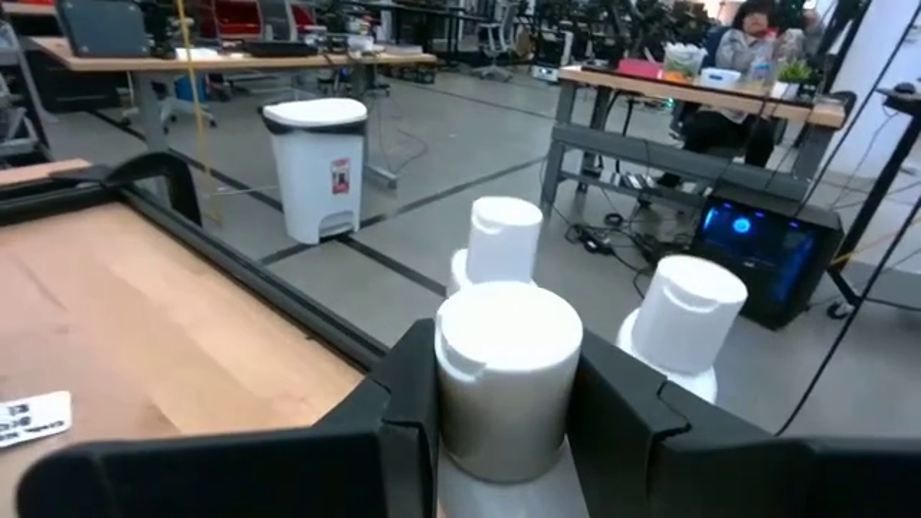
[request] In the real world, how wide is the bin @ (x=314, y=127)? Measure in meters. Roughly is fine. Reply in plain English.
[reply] The breadth of the bin @ (x=314, y=127) is about 0.4 m.
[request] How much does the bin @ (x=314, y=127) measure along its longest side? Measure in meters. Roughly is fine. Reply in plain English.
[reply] At full length, the bin @ (x=314, y=127) measures close to 0.6 m.
